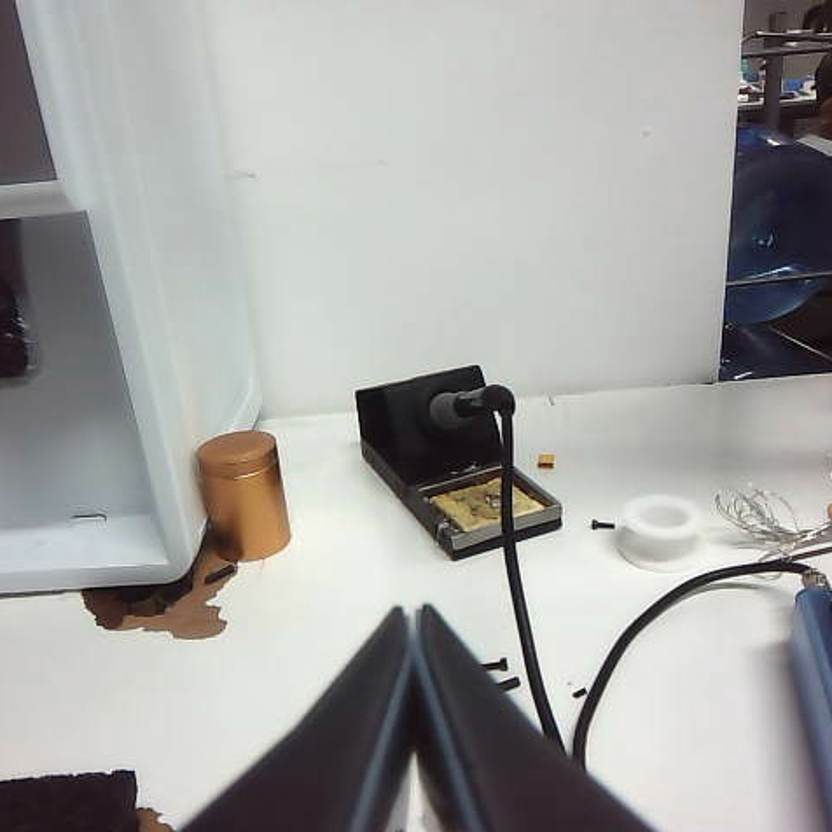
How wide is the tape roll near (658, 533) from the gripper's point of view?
0.042 metres
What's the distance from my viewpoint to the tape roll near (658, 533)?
0.427 metres
